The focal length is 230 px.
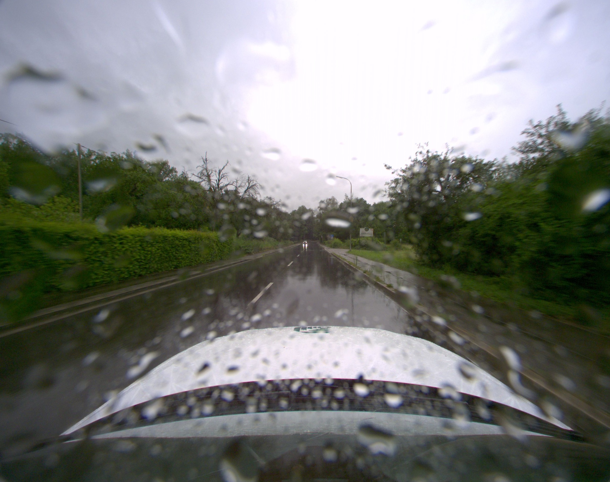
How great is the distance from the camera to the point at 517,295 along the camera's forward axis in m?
4.93

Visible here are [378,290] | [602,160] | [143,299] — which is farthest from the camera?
[143,299]

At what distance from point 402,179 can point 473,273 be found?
14.9 feet

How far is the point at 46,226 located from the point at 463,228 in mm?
12023

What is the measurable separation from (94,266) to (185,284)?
17.9 ft

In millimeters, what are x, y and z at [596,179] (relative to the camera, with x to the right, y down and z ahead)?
(4929, -1011, 3919)

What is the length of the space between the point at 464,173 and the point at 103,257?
13.8 metres

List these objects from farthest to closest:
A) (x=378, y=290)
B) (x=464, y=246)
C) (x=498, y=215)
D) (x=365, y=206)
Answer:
(x=365, y=206)
(x=378, y=290)
(x=464, y=246)
(x=498, y=215)

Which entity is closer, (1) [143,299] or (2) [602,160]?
(2) [602,160]

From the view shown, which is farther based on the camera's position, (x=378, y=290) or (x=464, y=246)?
(x=378, y=290)

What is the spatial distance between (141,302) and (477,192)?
13.8 meters

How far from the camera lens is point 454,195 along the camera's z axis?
10204 millimetres

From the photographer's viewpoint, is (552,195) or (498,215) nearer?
(552,195)

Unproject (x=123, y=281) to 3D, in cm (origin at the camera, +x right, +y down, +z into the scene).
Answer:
(-699, 156, 860)

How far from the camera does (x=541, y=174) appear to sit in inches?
192

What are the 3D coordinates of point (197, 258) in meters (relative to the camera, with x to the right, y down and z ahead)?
(-6.89, 1.11, 14.02)

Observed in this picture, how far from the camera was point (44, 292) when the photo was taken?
20.3ft

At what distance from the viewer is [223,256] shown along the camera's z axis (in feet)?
59.7

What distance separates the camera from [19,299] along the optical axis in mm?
5608

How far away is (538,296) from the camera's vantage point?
195 inches

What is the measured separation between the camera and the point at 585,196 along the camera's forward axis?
428 centimetres

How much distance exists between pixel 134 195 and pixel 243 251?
15708 millimetres

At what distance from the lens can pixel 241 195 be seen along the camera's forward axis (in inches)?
1196
